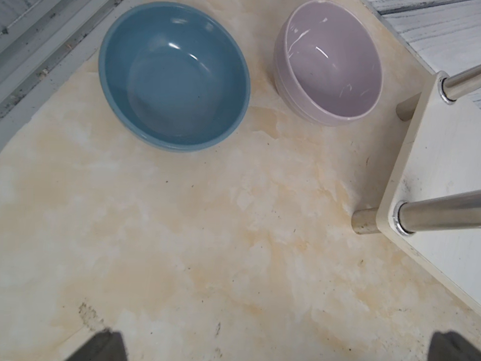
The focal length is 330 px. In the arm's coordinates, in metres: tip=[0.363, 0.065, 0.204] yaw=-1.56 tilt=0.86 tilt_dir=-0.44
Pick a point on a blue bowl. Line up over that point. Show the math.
Blue bowl: pixel (174, 76)
Going straight down, the gripper lands at: (156, 288)
Error right in the picture: about -0.001 m
Error up in the picture: about 0.165 m
Picture right, in the arm's axes = (cos(yaw), sin(yaw)) = (cos(-1.56), sin(-1.56)) = (0.011, -1.000)
Picture up, in the arm's axes = (-sin(yaw), cos(yaw)) = (1.000, 0.011)
Move = error right * picture right + error up * picture up = -0.001 * (0.011, -1.000) + 0.165 * (1.000, 0.011) = (0.165, 0.003) m
Target = tip + move = (0.363, 0.065) + (0.165, 0.003) = (0.528, 0.068) m
Length of the move = sqrt(0.165^2 + 0.003^2) = 0.165 m
Already lined up (within 0.02 m)? 0.165 >= 0.02, so no
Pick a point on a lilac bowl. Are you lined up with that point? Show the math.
Lilac bowl: pixel (329, 61)
Going straight down, the gripper lands at: (156, 288)
Error right in the picture: about 0.154 m
Error up in the picture: about 0.208 m
Picture right, in the arm's axes = (cos(yaw), sin(yaw)) = (cos(-1.56), sin(-1.56)) = (0.011, -1.000)
Picture up, in the arm's axes = (-sin(yaw), cos(yaw)) = (1.000, 0.011)
Move = error right * picture right + error up * picture up = 0.154 * (0.011, -1.000) + 0.208 * (1.000, 0.011) = (0.210, -0.152) m
Target = tip + move = (0.363, 0.065) + (0.210, -0.152) = (0.573, -0.087) m
Length of the move = sqrt(0.210^2 + (-0.152)^2) = 0.259 m
Lined up (within 0.02 m)? 0.259 >= 0.02, so no
